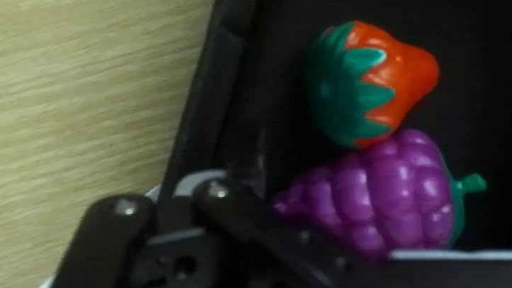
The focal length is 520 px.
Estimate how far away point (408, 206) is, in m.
0.162
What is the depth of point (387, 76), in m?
0.166
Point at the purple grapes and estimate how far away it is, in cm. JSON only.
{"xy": [389, 189], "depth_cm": 16.3}
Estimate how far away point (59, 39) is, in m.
0.215
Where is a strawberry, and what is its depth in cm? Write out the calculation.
Position in the image: (379, 83)
Edges: (316, 39), (403, 117)
Size in the image = √((403 − 316)² + (117 − 39)²) = 117 px
Real size ≈ 4.0 cm
Depth = focal length × real size / size in the image = 520 × 4.0 / 117 = 17.8 cm
